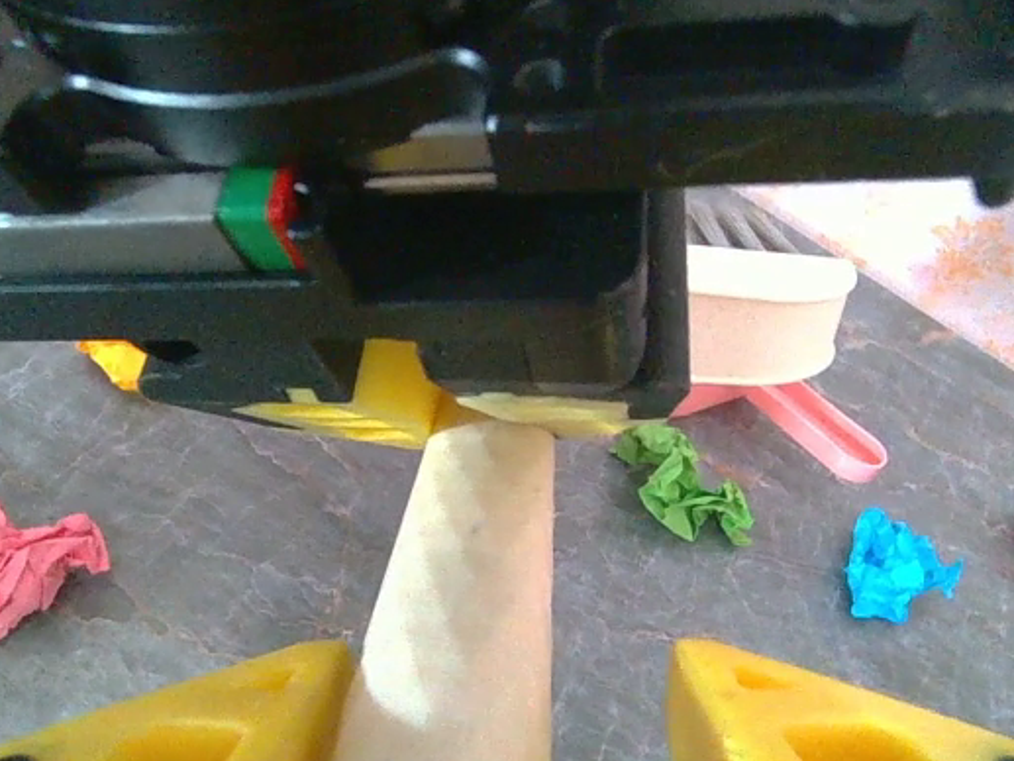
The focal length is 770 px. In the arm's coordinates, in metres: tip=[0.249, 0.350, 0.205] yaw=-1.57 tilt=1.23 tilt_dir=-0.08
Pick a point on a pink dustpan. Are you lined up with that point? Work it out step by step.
Pink dustpan: at (818, 438)
Where the gripper would land, going straight down: (515, 676)
Offset right in the picture ≈ 0.178 m
Offset up in the picture ≈ 0.192 m
Picture right, in the arm's axes = (cos(yaw), sin(yaw)) = (cos(-1.57), sin(-1.57)) = (0.001, -1.000)
Picture up, in the arm's axes = (-sin(yaw), cos(yaw)) = (1.000, 0.001)
Move = offset right × picture right + offset up × picture up = 0.178 × (0.001, -1.000) + 0.192 × (1.000, 0.001) = (0.192, -0.178) m
Goal = tip + move = (0.249, 0.350) + (0.192, -0.178) = (0.441, 0.172) m
Distance to move = √(0.192² + (-0.178)²) = 0.262 m
Lined up (within 0.02 m)? 0.262 ≥ 0.02, so no
